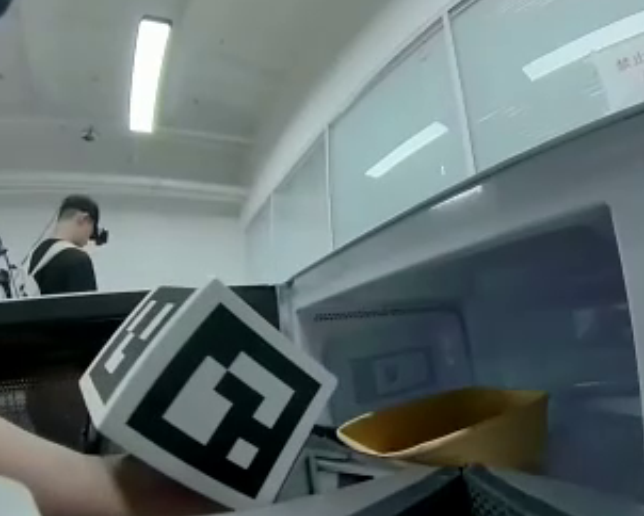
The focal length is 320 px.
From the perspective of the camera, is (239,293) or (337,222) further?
(337,222)

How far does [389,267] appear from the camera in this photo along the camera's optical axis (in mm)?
192

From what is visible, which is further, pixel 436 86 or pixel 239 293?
pixel 436 86

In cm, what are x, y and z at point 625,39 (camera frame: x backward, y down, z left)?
(-57.5, -69.4, -76.7)

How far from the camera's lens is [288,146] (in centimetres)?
279.3

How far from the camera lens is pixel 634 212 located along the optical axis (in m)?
0.075

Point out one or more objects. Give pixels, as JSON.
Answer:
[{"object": "container", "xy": [440, 429]}]

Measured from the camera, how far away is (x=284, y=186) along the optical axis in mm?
2821

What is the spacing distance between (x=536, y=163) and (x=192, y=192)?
3.787 metres

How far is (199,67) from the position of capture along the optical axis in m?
3.057

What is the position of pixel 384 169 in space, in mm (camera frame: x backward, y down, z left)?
(-1561, -431, -282)

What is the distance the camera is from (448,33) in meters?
1.241

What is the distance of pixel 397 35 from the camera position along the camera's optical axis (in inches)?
62.98

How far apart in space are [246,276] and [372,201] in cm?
247.1

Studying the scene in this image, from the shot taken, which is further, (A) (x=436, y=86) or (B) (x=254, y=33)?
(B) (x=254, y=33)

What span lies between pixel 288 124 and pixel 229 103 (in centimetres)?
107.0

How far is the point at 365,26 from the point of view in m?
1.933

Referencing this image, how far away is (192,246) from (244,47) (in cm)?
199.0
